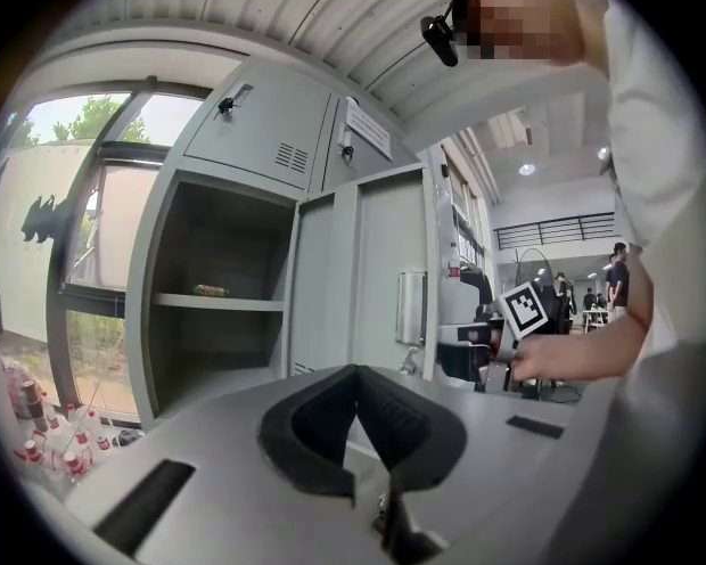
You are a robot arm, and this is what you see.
> Point <474, 199> vs point <397, 158>: is the first one nearer the camera? Reply YES or NO.
NO
> Next, the distance between point <482, 186> and point <502, 361>. Use cm. A rough figure will do. Leave out the unit.
648
> From the camera's point of view, which is nearer: point <482, 186> or point <482, 152>?
point <482, 152>
> Next: depth of point <198, 344> minus depth of point <502, 361>. Use cm. A rough figure will do. Leave out the unit.
31
> Point <396, 305> is less than 9.3 centimetres from camera, true? Reply YES or NO.
NO
